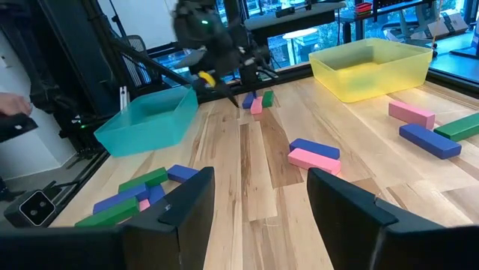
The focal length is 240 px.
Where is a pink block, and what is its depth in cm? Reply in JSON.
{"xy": [403, 112], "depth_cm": 39.3}
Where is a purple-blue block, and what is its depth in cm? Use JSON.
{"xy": [138, 191], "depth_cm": 35.2}
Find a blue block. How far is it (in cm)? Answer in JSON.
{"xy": [444, 148], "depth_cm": 30.0}
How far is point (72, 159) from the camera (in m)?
3.338
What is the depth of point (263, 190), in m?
0.335
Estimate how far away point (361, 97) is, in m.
0.502
